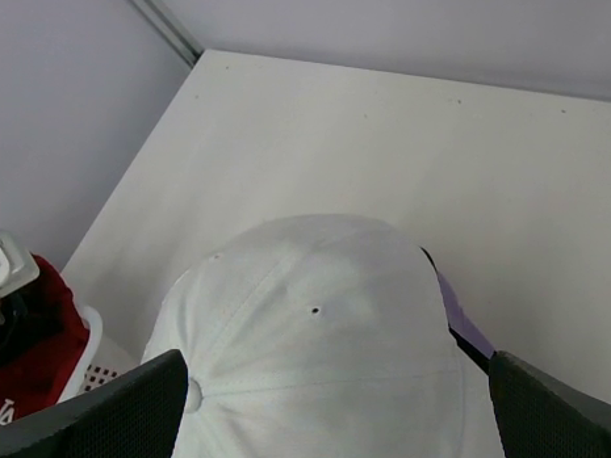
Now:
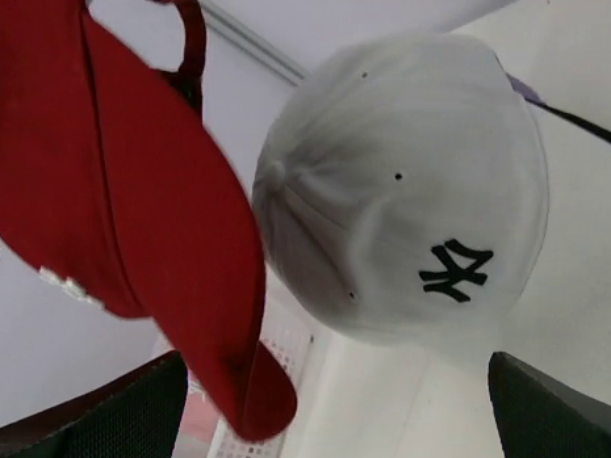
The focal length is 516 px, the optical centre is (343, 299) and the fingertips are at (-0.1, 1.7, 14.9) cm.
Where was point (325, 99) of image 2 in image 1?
[260, 321]
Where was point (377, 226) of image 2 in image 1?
out of view
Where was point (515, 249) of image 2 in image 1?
out of view
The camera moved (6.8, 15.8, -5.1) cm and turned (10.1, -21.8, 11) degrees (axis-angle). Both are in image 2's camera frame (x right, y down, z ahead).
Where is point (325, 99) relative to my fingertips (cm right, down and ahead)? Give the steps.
Same point in image 1: (260, 321)
Lens distortion: small
Corrected for the turn = (260, 321) rotated by (-10.1, 21.8, -11) degrees = (474, 412)
Parallax in y = 412 - 99 = 313 px
Pixels from centre = 412 - 299 = 113 px
Depth = (focal length × move down - pixels from centre × move ahead) / parallax = (516 × 15.8 - 113 × (-5.1)) / 313 = (8152.8 - (-576.3)) / 313 = 8729.1 / 313 = 27.9 cm
Right of the camera = (x - centre x) × depth / focal length = (325 - 343) × 27.9 / 516 = -1.0 cm
Down from the camera = (y - centre y) × depth / focal length = (99 - 299) × 27.9 / 516 = -10.8 cm
Offset = (right, down, depth) - fingertips = (-1.0, -10.8, 27.9) - (-0.1, 1.7, 14.9) = (-0.9, -12.5, 13.0) cm
Between the fingers? no
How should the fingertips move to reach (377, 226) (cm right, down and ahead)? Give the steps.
Same point in image 1: out of view, so can't triangulate
Depth by eye ≈ 25.0 cm
Right of the camera = (x - centre x) × depth / focal length = (377 - 343) × 25.0 / 516 = 1.6 cm
Down from the camera = (y - centre y) × depth / focal length = (226 - 299) × 25.0 / 516 = -3.5 cm
Offset = (right, down, depth) - fingertips = (1.6, -3.5, 25.0) - (-0.1, 1.7, 14.9) = (1.7, -5.2, 10.1) cm
Between the fingers? no
